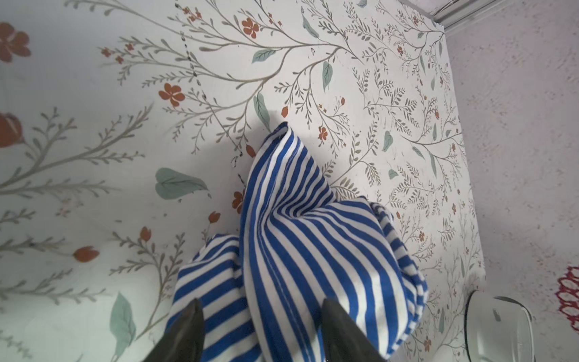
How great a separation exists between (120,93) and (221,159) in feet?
0.21

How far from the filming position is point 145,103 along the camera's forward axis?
0.412ft

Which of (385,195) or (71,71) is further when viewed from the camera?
(385,195)

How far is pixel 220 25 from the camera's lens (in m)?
0.16

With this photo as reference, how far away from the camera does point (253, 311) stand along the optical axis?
0.09m

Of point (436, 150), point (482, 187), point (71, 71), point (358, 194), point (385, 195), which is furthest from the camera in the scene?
point (482, 187)

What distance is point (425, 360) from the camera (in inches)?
11.15

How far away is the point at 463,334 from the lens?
0.35 metres

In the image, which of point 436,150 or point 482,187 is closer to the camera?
point 436,150

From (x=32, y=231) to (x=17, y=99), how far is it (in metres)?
0.06

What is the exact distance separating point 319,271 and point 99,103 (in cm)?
13.8

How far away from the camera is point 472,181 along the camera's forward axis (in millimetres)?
523

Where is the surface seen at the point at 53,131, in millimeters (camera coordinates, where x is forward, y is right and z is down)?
(99, -114, -22)

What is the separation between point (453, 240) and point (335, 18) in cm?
33.9

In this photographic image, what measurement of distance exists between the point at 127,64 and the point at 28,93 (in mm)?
46

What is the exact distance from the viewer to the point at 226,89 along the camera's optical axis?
0.16m

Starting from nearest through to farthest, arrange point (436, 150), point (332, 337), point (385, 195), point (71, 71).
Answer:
point (332, 337)
point (71, 71)
point (385, 195)
point (436, 150)

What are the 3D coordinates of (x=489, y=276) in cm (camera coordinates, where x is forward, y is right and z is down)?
(51.5, 41.2, 18.6)

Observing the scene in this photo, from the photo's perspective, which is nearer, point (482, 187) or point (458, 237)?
point (458, 237)

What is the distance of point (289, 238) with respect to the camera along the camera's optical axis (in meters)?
0.12

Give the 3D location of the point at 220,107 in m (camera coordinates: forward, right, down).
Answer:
(0.154, -0.048, -0.048)

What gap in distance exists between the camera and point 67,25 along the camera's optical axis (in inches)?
4.19

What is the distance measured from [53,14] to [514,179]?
2.178 feet
